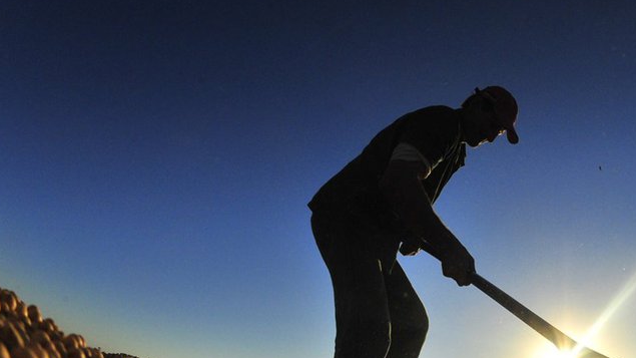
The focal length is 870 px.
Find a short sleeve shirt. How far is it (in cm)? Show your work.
Location: (377, 157)
Opposite edges: (313, 211), (459, 120)
Span in the image = √((459 − 313)² + (211 − 120)²) = 172 px
Real span ≈ 75.5 cm
Distance = focal length × real span ÷ span in the image = 870 × 75.5 ÷ 172 = 381.9 cm
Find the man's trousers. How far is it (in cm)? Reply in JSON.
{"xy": [370, 315], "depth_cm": 361.1}
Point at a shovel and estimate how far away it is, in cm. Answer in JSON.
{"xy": [572, 344], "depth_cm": 360.3}
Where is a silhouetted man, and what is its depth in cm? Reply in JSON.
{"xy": [391, 228], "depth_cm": 390.3}
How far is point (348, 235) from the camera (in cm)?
378.4
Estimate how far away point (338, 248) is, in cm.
377.1
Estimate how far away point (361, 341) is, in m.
3.573
